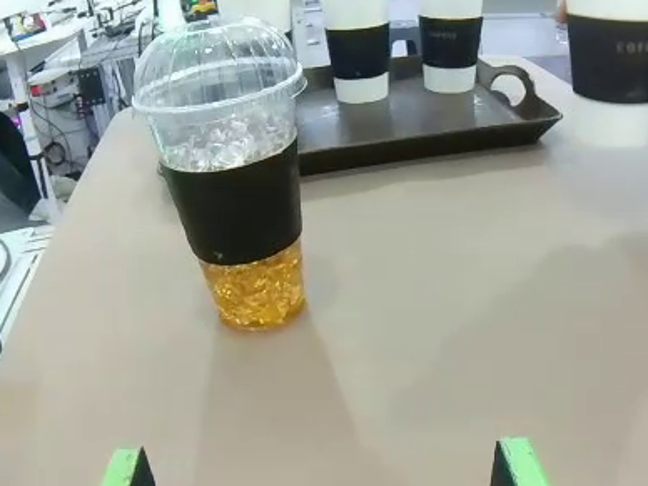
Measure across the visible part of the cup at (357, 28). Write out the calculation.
Actual span ≈ 6.9 cm
Edges: (326, 28), (388, 28)
Span in pixels = 388 − 326 = 62 px
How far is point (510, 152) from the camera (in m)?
0.56
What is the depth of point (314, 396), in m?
0.31
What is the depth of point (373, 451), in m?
0.28
